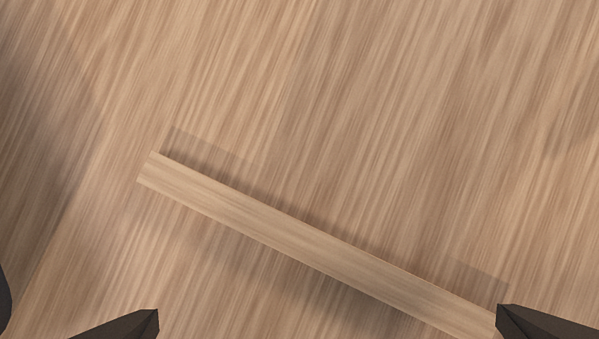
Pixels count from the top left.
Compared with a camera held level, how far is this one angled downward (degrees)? 84°.
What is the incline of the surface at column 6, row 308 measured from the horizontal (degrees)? 90°.
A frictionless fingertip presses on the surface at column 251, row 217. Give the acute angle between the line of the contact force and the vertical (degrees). 0°.
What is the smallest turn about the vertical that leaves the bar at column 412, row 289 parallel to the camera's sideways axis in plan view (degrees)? 25°.
